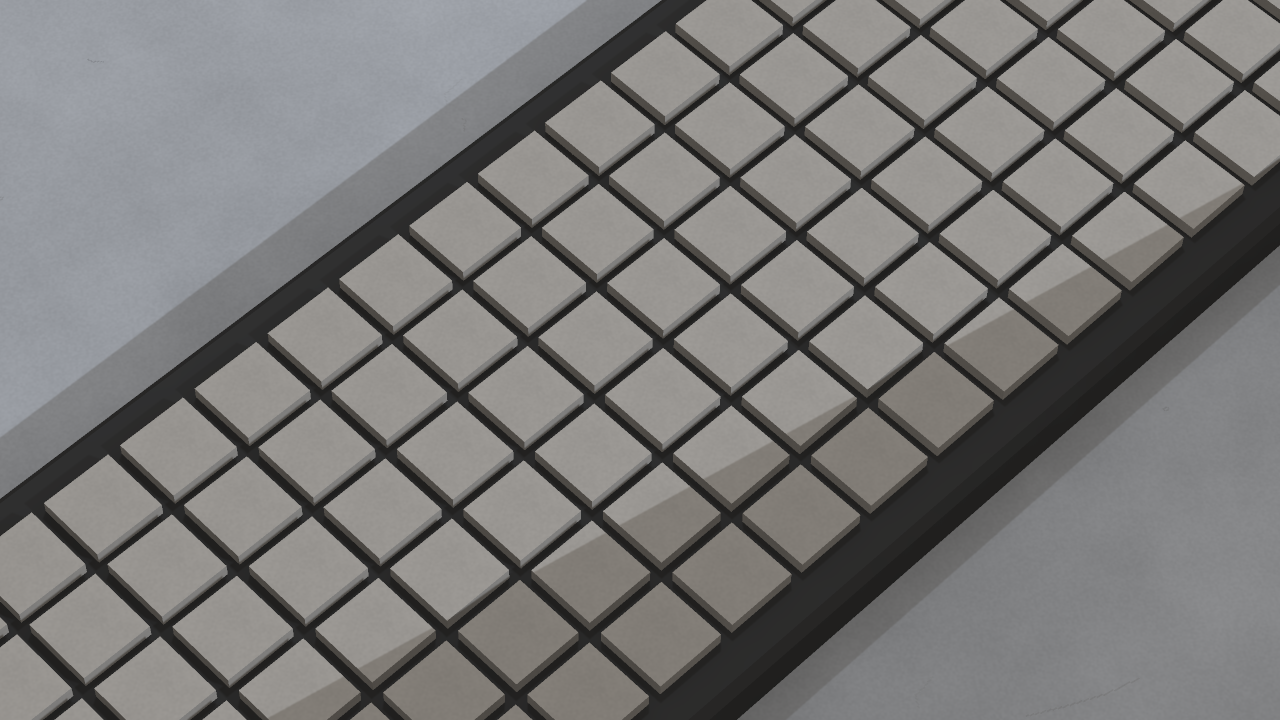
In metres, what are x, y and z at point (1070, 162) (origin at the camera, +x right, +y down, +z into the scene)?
(0.088, -0.041, 0.753)

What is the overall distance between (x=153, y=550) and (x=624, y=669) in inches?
3.66

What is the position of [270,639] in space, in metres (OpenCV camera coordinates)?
(-0.069, 0.052, 0.688)

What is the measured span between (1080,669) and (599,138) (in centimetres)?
14.9

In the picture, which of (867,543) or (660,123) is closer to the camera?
(867,543)

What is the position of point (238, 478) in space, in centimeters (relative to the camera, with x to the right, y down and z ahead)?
(-7.8, 2.3, 70.8)

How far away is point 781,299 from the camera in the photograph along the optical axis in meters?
0.733

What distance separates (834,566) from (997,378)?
5.3cm

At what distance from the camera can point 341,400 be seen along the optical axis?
718mm

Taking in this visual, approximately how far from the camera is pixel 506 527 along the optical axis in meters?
0.702

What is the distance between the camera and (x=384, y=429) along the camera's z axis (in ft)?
2.343

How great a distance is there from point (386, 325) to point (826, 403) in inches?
3.51

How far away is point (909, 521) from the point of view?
70.7 cm

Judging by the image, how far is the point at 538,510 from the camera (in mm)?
704

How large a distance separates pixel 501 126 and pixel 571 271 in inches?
1.65

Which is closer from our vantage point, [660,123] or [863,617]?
[863,617]

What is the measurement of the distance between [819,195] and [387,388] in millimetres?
99

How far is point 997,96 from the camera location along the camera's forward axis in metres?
0.762

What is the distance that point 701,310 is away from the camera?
2.410 ft

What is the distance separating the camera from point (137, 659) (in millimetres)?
685

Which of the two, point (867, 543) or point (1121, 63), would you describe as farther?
point (1121, 63)
